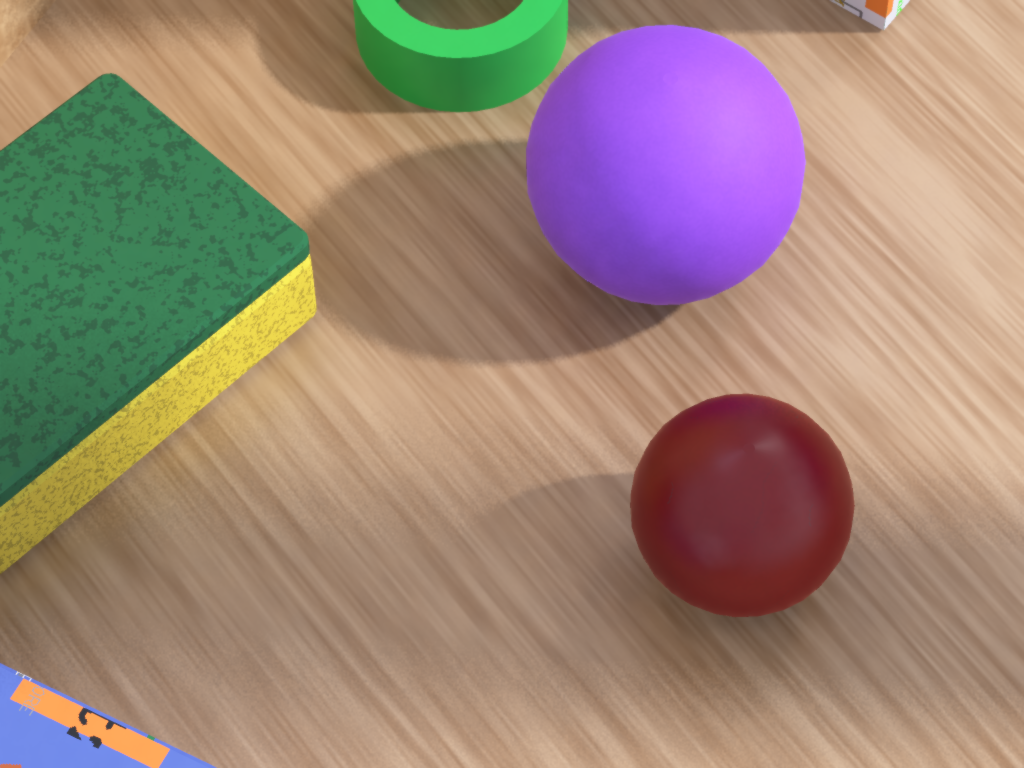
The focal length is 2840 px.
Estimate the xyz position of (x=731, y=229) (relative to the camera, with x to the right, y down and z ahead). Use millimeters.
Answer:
(43, -30, 557)

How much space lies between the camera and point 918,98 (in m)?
0.623

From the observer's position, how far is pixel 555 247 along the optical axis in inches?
22.63

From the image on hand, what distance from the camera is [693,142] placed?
55.1cm

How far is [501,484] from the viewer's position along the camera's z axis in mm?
572

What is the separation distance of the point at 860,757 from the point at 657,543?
0.057 meters

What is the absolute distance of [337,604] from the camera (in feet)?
1.831

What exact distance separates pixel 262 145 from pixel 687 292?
0.107m

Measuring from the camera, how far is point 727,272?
0.566 m

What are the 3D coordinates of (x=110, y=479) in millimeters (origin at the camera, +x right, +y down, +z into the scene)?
(-80, 19, 569)

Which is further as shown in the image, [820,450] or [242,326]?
[242,326]

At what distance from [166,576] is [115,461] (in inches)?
1.00

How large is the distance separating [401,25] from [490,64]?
0.83 inches

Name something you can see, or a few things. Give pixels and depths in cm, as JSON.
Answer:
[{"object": "ball", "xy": [742, 505], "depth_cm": 52.3}]

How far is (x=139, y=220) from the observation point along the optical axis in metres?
0.573

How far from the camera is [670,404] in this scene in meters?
0.582

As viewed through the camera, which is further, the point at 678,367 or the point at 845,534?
the point at 678,367

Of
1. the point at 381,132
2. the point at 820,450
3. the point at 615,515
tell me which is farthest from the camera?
the point at 381,132
